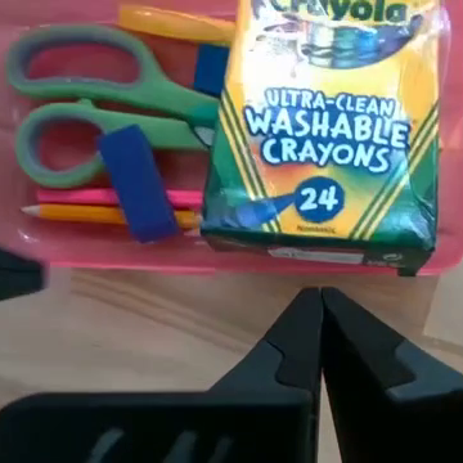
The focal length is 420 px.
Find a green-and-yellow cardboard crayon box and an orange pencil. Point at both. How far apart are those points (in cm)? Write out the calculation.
Green-and-yellow cardboard crayon box: pixel (320, 188), depth ~ 12.5 cm
Orange pencil: pixel (63, 212), depth ~ 19.2 cm
Difference in the image plane ~ 11.4 cm
Depth difference = 19.2 - 12.5 = 6.7 cm
Straight-line distance = sqrt(difference in the image plane**2 + depth difference**2) = sqrt(11.4**2 + 6.7**2) = 13.2 cm
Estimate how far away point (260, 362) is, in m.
0.066
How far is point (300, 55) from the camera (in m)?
0.131
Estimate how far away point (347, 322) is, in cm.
8.2
